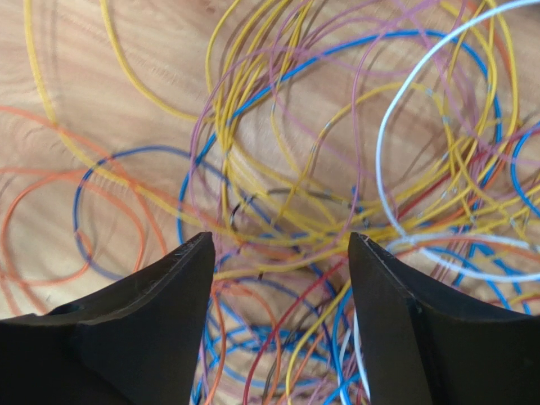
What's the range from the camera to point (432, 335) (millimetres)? Roughly 62 mm.
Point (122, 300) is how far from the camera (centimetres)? Close to 8.3 cm.
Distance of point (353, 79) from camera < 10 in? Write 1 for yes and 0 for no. 1
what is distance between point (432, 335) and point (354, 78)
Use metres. Close to 0.133 m.
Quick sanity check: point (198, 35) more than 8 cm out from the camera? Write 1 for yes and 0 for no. 1
